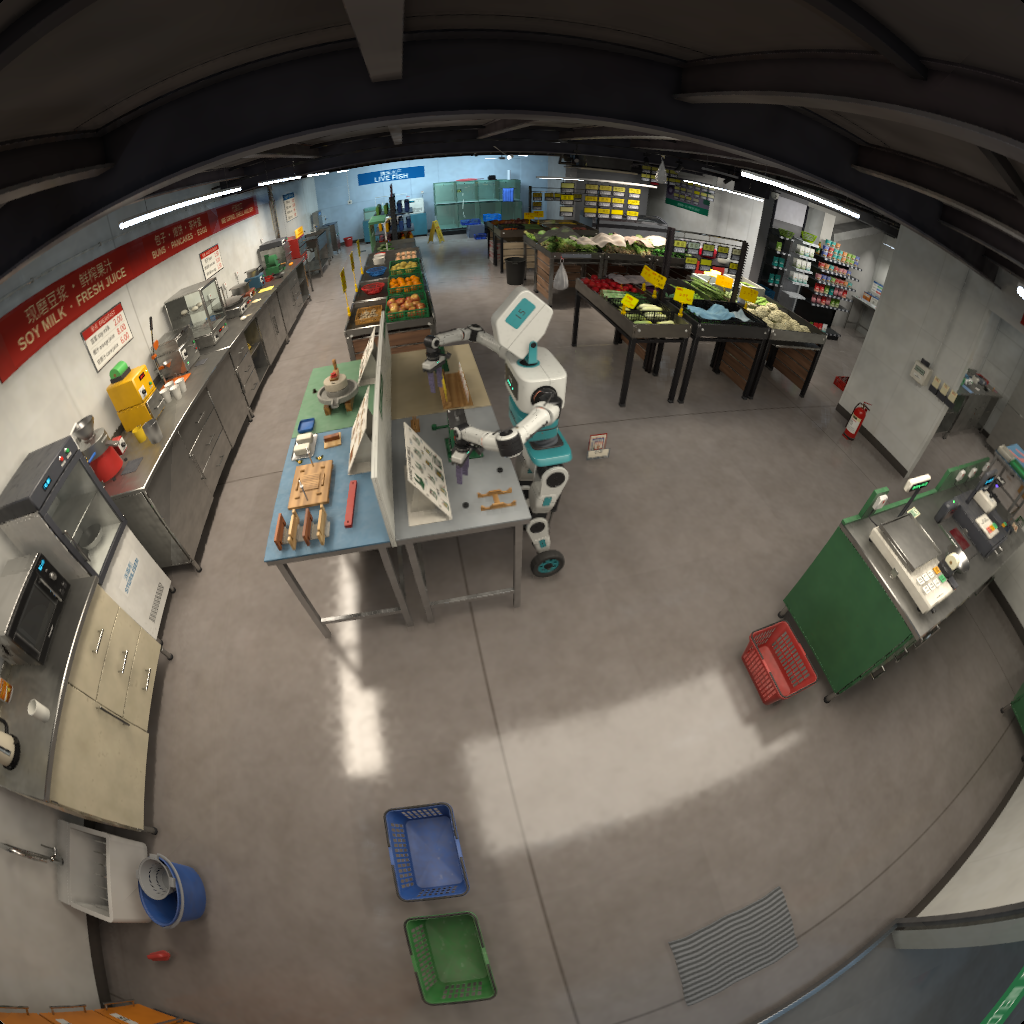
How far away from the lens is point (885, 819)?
1352mm

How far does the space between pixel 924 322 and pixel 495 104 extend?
454.2cm

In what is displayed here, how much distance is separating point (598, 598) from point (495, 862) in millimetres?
1575

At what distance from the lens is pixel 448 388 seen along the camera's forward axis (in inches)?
104.94

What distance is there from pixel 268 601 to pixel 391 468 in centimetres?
129.1

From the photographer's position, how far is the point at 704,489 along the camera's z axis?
3.179m

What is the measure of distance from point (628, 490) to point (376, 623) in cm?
199.7

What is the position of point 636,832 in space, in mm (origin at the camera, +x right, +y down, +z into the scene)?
(579, 1491, 1584)

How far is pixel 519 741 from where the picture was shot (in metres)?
1.932

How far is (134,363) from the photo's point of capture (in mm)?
2568

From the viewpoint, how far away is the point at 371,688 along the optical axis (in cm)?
210.6

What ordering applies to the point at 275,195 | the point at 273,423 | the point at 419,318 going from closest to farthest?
the point at 419,318, the point at 273,423, the point at 275,195

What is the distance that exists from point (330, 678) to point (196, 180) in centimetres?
475.5

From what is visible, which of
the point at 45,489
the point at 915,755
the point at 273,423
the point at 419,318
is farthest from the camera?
the point at 273,423

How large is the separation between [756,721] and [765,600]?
0.844m

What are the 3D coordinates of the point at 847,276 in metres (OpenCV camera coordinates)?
(5.682, -3.989, 5.048)

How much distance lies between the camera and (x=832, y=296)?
532.0 centimetres

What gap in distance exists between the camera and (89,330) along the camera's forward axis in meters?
1.913

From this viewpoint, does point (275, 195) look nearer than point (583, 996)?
No

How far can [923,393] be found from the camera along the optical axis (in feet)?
9.541

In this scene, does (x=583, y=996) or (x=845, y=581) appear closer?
(x=583, y=996)

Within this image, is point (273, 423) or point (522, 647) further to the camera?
point (273, 423)

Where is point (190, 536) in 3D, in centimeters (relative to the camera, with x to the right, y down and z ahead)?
(-227.9, 17.4, 249.8)
